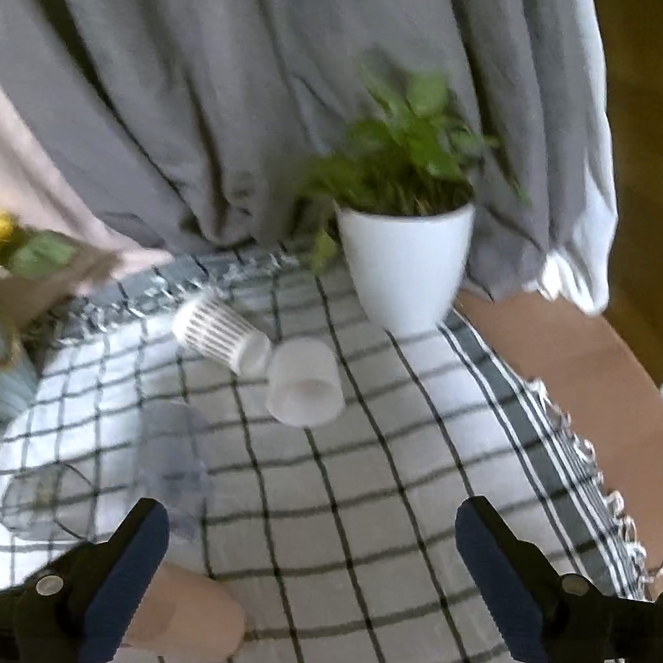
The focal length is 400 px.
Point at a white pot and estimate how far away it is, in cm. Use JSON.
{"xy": [406, 258], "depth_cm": 34.9}
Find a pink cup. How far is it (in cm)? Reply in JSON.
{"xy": [189, 616], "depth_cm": 20.9}
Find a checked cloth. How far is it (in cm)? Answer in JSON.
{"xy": [371, 564], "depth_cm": 29.5}
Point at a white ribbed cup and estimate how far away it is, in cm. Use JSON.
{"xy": [218, 333], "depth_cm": 40.7}
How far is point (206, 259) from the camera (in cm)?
53.2
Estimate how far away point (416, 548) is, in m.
0.30
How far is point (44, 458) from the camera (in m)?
0.41
